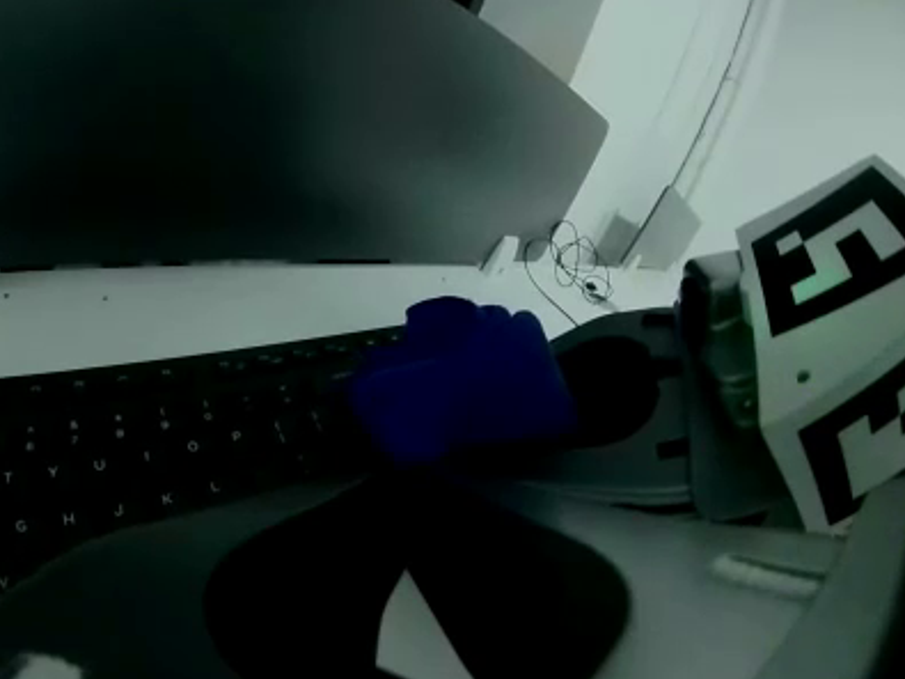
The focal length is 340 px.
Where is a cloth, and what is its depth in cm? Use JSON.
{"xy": [459, 375], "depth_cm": 12.1}
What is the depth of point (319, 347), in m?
0.198
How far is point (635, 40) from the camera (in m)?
0.468
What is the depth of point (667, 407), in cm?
10.3
